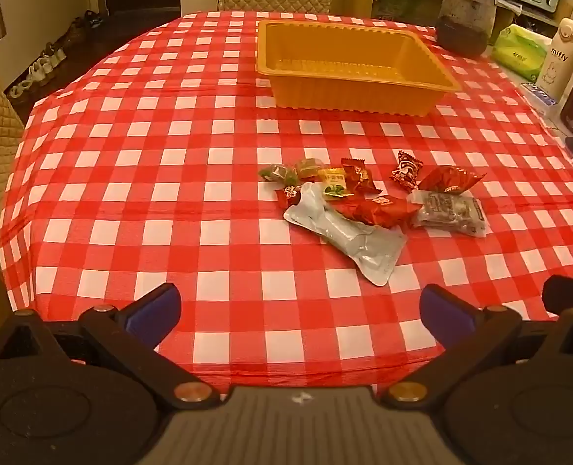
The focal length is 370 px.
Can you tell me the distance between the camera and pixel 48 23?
1911 mm

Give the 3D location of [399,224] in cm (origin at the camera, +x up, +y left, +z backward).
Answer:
(0.7, -11.3, -35.4)

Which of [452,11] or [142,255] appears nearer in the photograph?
[142,255]

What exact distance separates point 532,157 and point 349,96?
29.9 centimetres

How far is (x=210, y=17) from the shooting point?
2.253 ft

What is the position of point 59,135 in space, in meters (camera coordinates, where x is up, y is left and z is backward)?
(0.122, 0.307, -0.412)

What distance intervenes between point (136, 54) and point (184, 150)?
312mm

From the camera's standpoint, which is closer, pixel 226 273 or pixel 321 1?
pixel 226 273

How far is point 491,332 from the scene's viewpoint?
0.078 m

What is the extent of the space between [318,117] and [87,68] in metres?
2.276

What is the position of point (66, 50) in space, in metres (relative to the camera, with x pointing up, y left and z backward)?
(1.329, 1.702, -2.158)

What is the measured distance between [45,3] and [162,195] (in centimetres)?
264.3

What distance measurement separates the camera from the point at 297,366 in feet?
0.863

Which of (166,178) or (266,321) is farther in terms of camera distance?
(166,178)

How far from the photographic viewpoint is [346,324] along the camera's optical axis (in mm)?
287

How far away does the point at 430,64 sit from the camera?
0.482 m

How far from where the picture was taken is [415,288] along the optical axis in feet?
1.018

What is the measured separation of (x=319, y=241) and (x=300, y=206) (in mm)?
38

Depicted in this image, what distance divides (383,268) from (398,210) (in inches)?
2.27

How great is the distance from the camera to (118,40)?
228.3cm

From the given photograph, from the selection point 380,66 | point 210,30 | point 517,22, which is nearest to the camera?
point 380,66

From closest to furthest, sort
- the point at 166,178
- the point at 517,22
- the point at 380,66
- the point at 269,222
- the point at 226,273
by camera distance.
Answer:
the point at 226,273
the point at 269,222
the point at 166,178
the point at 380,66
the point at 517,22

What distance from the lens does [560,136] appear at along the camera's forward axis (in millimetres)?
508
